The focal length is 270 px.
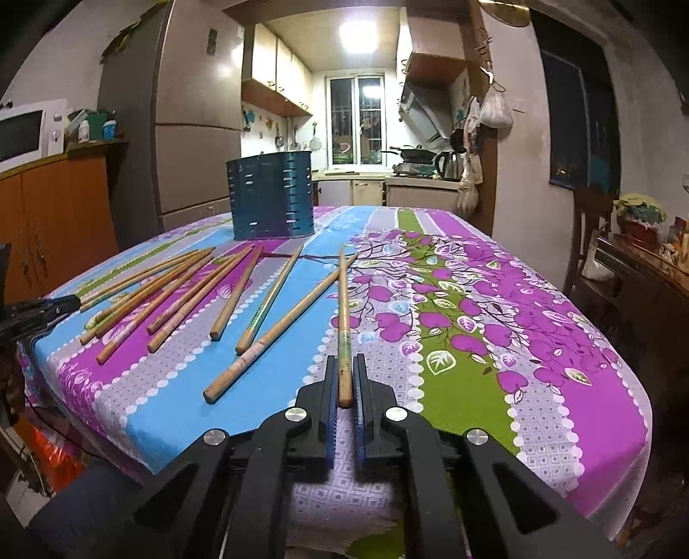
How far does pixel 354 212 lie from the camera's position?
0.65 metres

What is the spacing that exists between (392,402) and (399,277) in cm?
16.5

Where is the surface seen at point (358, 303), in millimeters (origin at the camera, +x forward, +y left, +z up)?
(204, -12, -8)

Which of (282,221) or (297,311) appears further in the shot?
(282,221)

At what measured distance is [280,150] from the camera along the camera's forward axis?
295.2 centimetres

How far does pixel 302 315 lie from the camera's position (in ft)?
0.63

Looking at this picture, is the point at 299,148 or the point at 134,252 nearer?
the point at 134,252

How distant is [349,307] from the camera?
19.9 centimetres

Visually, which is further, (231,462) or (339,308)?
(339,308)

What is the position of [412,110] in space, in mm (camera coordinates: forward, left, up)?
(2086, -678, 1796)

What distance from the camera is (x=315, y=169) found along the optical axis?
128.68 inches

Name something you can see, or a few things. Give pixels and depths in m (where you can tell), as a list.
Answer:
- loose chopsticks (180,306): 0.207 m
- longer pale chopstick (280,331): 0.169 m
- utensil holder (270,200): 0.392 m
- green patterned band (344,347)

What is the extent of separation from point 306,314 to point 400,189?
4.903 ft

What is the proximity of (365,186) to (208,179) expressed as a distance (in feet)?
7.14

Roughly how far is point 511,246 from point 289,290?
56.64 inches

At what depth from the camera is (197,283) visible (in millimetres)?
261

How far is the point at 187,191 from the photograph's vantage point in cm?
87.2

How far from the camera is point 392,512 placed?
6.8cm
